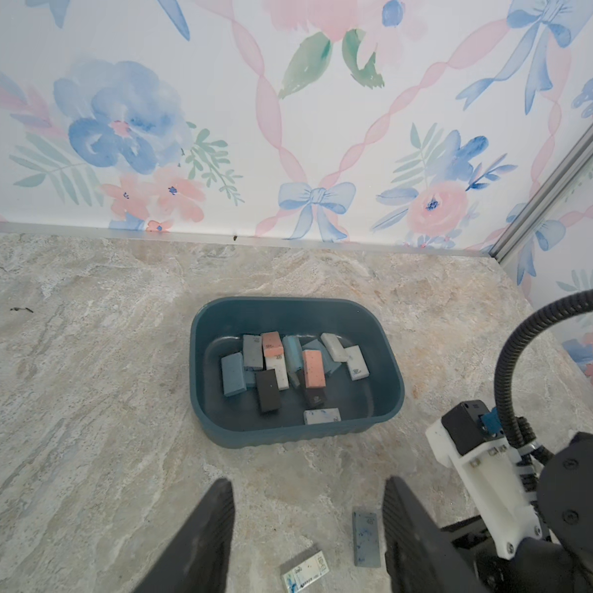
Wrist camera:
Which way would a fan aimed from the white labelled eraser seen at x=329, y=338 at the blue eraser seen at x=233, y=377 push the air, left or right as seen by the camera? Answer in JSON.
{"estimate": "left"}

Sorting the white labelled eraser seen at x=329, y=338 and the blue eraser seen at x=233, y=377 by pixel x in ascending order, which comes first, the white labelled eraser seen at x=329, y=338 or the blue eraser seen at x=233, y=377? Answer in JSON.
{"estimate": "the blue eraser"}

